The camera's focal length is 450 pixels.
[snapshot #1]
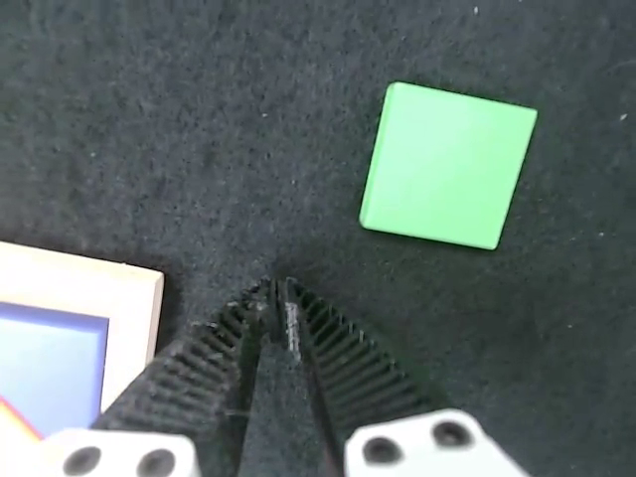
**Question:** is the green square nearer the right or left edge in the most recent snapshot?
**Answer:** right

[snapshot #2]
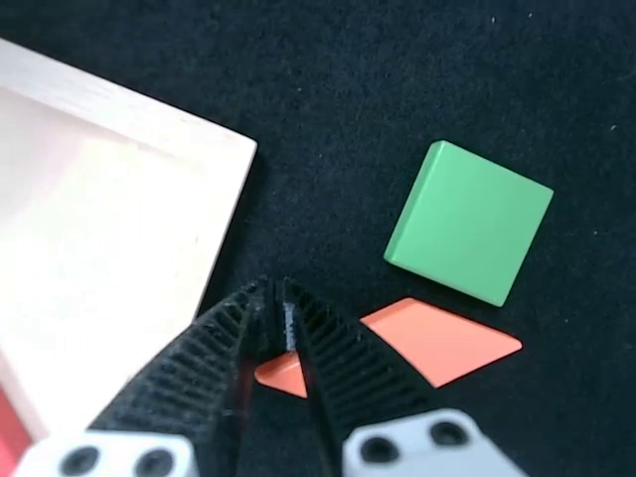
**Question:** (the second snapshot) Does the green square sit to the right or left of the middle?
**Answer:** right

